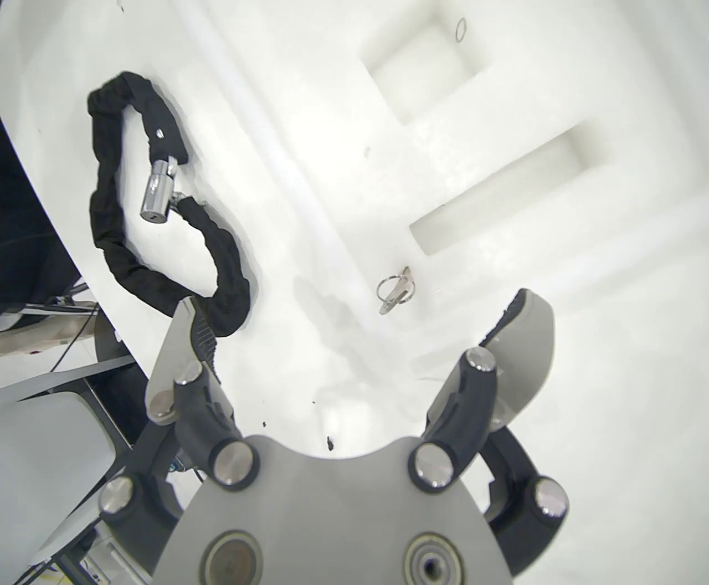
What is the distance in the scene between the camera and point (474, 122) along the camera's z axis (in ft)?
0.44

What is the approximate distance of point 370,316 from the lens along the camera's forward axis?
21.2cm

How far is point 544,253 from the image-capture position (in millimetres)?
137

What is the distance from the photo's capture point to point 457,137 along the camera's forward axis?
139mm

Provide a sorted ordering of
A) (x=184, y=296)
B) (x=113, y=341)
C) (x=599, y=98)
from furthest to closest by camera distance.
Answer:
1. (x=113, y=341)
2. (x=184, y=296)
3. (x=599, y=98)

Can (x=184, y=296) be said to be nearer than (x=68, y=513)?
Yes

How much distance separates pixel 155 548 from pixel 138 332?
0.32 meters

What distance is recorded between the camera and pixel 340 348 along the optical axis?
0.745ft

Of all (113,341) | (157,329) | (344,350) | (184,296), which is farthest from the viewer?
(113,341)

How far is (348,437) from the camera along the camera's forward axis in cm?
24.6

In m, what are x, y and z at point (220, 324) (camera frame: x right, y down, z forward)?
(-0.107, 0.036, 0.231)

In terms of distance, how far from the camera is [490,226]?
5.60 inches

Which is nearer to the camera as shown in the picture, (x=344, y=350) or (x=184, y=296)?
(x=344, y=350)

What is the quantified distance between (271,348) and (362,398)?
9.6 cm

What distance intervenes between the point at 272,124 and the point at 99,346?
0.91 metres

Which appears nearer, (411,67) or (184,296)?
(411,67)

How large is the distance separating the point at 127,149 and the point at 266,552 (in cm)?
33.3

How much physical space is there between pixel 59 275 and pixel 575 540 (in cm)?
91.9

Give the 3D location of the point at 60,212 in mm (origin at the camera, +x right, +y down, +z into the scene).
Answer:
(-343, -87, 302)

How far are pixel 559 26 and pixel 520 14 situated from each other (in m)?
0.02

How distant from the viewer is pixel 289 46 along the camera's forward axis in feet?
0.48

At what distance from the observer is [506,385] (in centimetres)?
7.7

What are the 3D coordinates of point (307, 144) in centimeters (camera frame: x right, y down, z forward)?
(-2.1, -8.3, 15.7)
